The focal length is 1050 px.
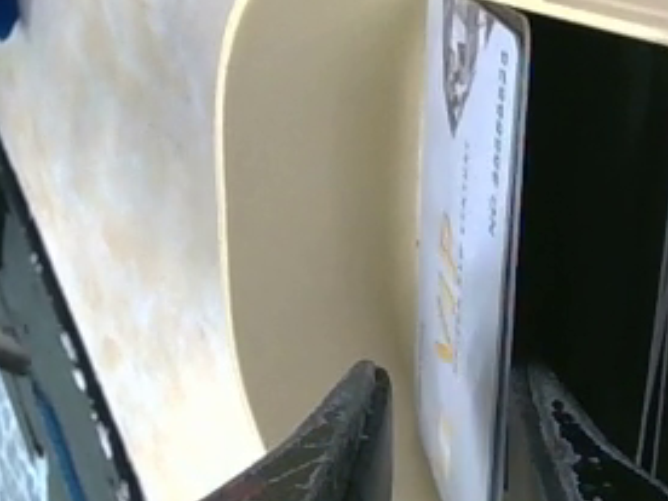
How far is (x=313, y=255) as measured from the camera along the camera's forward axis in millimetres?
193

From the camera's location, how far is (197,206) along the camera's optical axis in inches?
12.47

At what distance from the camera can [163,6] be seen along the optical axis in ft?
1.013

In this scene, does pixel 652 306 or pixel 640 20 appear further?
pixel 652 306

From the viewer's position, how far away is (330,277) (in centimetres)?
19.5

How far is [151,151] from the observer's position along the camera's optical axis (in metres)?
0.343

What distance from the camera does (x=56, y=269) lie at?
469mm

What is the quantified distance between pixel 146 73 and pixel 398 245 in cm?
16.1

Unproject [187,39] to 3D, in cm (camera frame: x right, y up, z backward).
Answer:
(-4.0, 5.9, -29.9)

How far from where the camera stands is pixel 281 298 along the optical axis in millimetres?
194

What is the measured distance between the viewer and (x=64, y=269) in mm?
459

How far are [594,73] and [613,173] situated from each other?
0.014 m

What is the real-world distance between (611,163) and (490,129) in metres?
0.020

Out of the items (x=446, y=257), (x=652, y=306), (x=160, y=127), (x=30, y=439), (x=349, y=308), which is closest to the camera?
(x=652, y=306)

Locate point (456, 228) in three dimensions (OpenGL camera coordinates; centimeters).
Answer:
(1.9, 0.3, -15.7)

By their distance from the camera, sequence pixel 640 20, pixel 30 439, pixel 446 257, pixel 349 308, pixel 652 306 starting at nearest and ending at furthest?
pixel 640 20 < pixel 652 306 < pixel 446 257 < pixel 349 308 < pixel 30 439

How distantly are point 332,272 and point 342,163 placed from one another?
21 millimetres

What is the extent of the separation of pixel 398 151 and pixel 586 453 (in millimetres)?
97

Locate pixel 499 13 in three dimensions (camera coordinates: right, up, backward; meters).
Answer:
(0.021, 0.030, -0.130)

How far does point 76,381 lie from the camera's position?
47.4cm

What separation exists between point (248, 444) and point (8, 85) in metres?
0.239

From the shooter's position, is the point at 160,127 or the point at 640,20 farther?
the point at 160,127

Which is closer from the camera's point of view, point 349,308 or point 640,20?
point 640,20
